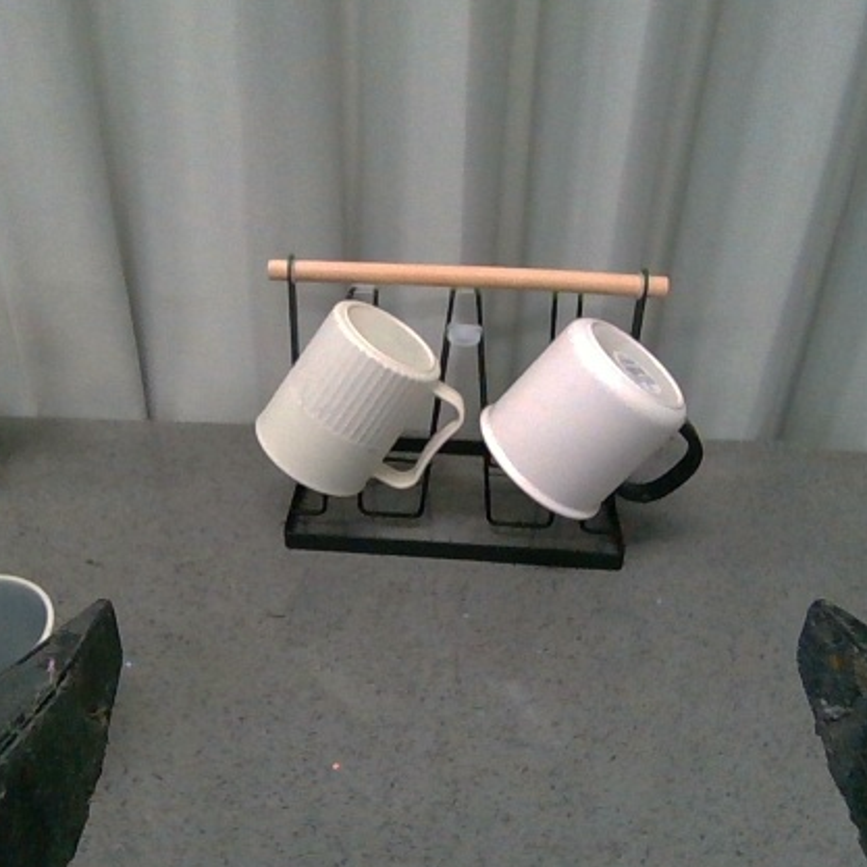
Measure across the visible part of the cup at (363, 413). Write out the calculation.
Actual span ≈ 11.4 cm
Edge pixels: (312, 489), (417, 337)
Span in pixels = √((417 − 312)² + (489 − 337)²) = 185 px
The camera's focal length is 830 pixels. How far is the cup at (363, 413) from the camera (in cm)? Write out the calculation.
Distance from the camera = focal length × actual span / span in pixels = 830 × 11.4 / 185 = 51.1 cm
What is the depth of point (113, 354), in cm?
67.8
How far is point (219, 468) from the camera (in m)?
0.646
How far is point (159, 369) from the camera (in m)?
0.699
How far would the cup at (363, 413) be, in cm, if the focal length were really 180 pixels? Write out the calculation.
Distance from the camera = focal length × actual span / span in pixels = 180 × 11.4 / 185 = 11.1 cm
